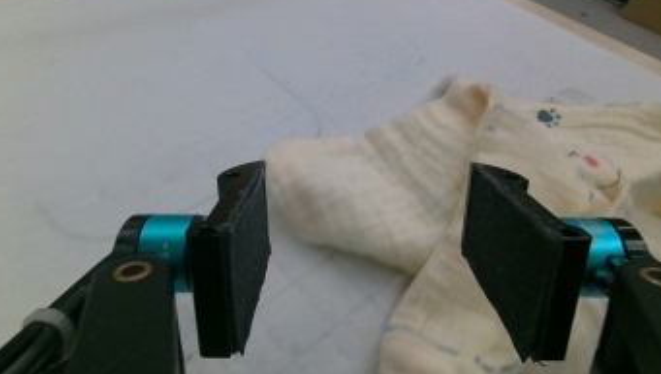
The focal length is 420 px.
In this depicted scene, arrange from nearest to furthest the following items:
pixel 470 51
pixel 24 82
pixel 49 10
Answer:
pixel 24 82 < pixel 49 10 < pixel 470 51

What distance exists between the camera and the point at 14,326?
0.459ft

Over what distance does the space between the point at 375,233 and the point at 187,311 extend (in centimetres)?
7.9

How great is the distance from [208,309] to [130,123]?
176 mm

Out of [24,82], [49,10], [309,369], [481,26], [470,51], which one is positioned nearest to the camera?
[309,369]

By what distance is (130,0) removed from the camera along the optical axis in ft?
1.003

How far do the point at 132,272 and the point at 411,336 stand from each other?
0.123 m

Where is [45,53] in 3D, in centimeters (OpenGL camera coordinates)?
(-17.0, 8.0, -24.4)

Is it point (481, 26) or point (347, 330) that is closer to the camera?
point (347, 330)

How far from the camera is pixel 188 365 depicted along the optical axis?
142mm

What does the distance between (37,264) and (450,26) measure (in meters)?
0.357

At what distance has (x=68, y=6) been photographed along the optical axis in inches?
11.22

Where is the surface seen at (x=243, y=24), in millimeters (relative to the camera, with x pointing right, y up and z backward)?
(-66, 122, -311)

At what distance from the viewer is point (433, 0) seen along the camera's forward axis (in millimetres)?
415

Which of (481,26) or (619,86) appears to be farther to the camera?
(481,26)

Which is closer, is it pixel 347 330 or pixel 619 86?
pixel 347 330

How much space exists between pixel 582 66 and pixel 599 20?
2.674 metres

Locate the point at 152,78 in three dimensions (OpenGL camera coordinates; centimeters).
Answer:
(-10.6, 6.4, -24.6)

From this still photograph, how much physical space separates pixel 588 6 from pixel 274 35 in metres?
3.015

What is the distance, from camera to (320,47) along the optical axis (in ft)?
1.010

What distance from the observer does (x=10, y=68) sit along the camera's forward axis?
9.04 inches

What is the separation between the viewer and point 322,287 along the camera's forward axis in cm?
17.2

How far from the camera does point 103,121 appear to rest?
214mm
